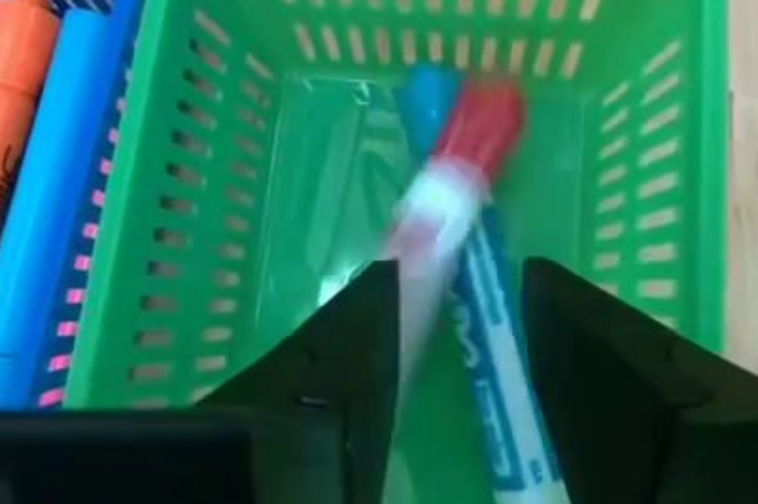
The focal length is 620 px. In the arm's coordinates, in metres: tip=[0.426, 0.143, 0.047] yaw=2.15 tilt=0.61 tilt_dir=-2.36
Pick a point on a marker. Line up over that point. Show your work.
Marker: pixel (454, 197)
Where the gripper would land: (474, 300)
Error right in the picture ≈ -0.003 m
Error up in the picture ≈ 0.022 m
Picture right, in the arm's axes = (cos(yaw), sin(yaw)) = (cos(2.15), sin(2.15)) = (-0.547, 0.837)
Picture up, in the arm's axes = (-sin(yaw), cos(yaw)) = (-0.837, -0.547)
Move = error right × picture right + error up × picture up = -0.003 × (-0.547, 0.837) + 0.022 × (-0.837, -0.547) = (-0.017, -0.015) m
Goal = tip + move = (0.426, 0.143) + (-0.017, -0.015) = (0.409, 0.128) m
Length of the move = √((-0.017)² + (-0.015)²) = 0.023 m
Already lined up (within 0.02 m)? 0.023 ≥ 0.02, so no
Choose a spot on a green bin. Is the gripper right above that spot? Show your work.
Green bin: pixel (189, 159)
Where the gripper would land: (474, 300)
Error right in the picture ≈ -0.060 m
Error up in the picture ≈ 0.030 m
Picture right, in the arm's axes = (cos(yaw), sin(yaw)) = (cos(2.15), sin(2.15)) = (-0.547, 0.837)
Picture up, in the arm's axes = (-sin(yaw), cos(yaw)) = (-0.837, -0.547)
Move = error right × picture right + error up × picture up = -0.060 × (-0.547, 0.837) + 0.030 × (-0.837, -0.547) = (0.008, -0.067) m
Goal = tip + move = (0.426, 0.143) + (0.008, -0.067) = (0.434, 0.076) m
Length of the move = √(0.008² + (-0.067)²) = 0.067 m
Lined up (within 0.02 m)? 0.067 ≥ 0.02, so no
